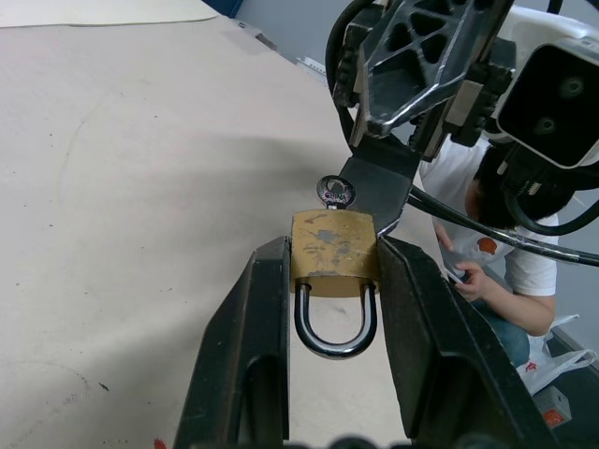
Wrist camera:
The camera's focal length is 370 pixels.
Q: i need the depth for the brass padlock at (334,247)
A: Approx. 96 mm.
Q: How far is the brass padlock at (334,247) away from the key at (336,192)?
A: Approx. 25 mm.
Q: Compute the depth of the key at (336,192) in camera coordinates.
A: Approx. 116 mm.
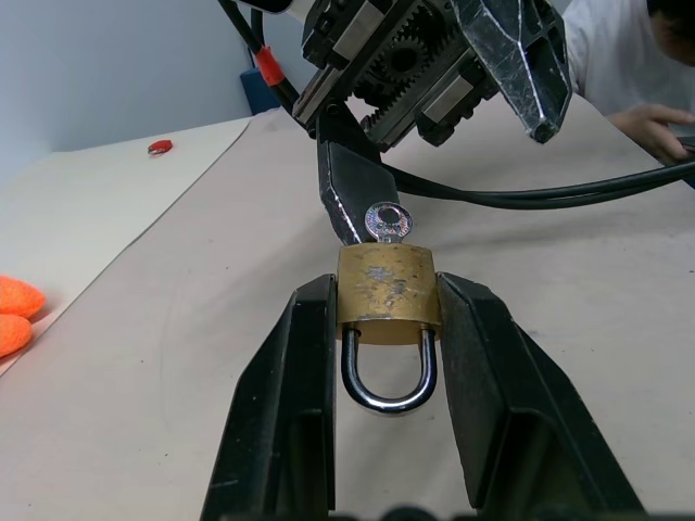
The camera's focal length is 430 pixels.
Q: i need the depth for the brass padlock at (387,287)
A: Approx. 94 mm.
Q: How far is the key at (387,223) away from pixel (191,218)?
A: Approx. 280 mm.
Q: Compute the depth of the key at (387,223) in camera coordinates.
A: Approx. 117 mm.
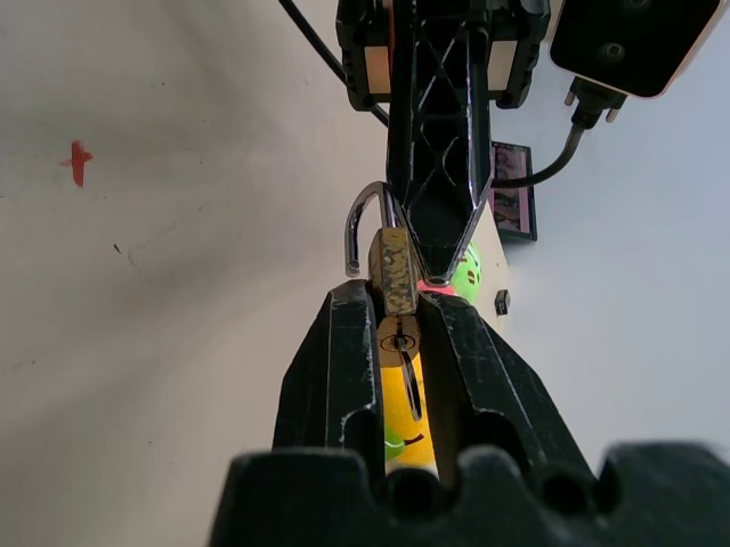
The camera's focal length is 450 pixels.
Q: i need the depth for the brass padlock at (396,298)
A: Approx. 98 mm.
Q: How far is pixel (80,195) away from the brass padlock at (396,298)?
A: Approx. 130 mm.
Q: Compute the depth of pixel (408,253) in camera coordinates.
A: Approx. 110 mm.
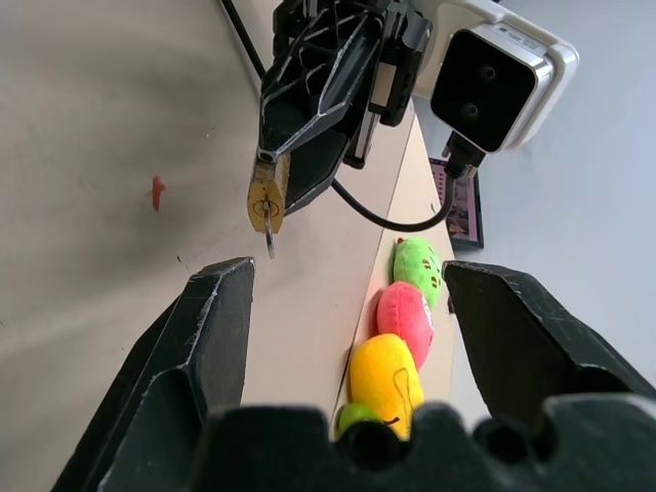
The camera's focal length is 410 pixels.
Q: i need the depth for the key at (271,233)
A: Approx. 122 mm.
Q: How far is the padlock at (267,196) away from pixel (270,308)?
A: Approx. 146 mm.
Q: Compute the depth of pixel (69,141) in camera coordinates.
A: Approx. 154 mm.
